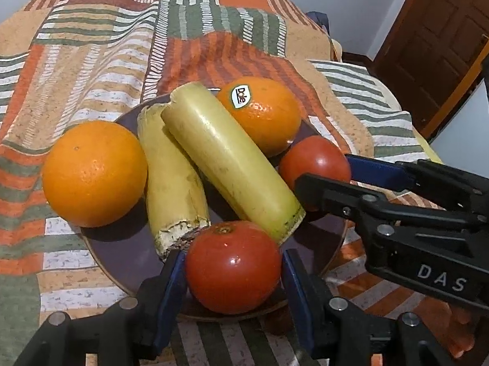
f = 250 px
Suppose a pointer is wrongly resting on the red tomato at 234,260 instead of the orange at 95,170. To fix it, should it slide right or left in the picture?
Left.
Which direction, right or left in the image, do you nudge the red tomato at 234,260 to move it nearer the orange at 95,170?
Left.
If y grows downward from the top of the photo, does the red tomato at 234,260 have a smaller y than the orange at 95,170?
No.
